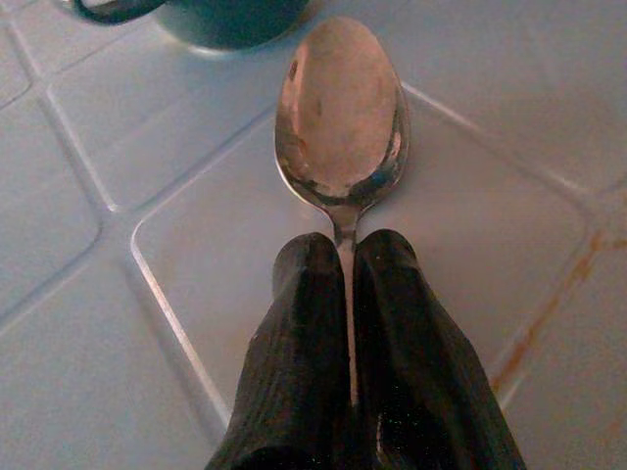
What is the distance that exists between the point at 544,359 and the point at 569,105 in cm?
8.4

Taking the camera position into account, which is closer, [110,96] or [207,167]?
[207,167]

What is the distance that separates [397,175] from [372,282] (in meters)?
0.052

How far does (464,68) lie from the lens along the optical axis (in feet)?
0.463

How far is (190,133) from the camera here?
0.143 m

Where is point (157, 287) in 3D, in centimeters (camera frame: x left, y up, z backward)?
(4.4, -1.7, -11.4)

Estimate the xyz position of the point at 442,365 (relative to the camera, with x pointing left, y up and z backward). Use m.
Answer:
(-0.020, -0.021, -0.060)

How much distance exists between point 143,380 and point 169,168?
69 millimetres

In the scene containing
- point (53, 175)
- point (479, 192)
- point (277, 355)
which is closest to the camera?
point (277, 355)

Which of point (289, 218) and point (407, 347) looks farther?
point (289, 218)

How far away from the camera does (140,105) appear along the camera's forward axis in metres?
0.155

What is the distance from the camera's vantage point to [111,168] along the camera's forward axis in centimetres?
14.1

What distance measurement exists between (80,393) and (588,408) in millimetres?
120

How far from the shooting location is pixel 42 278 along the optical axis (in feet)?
0.398

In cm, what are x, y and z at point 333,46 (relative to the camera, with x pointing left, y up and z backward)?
(-0.7, 5.6, -12.1)

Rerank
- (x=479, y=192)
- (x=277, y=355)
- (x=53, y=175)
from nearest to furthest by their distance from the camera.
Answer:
1. (x=277, y=355)
2. (x=479, y=192)
3. (x=53, y=175)

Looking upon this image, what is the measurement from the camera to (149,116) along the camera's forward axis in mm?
152

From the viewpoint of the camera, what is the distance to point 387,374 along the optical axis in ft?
0.204

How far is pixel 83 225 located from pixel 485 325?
0.407ft

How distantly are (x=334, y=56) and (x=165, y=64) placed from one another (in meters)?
0.082

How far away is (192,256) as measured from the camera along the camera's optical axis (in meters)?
0.117

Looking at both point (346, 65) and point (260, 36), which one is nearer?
point (346, 65)

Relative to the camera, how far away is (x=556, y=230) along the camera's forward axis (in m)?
0.109
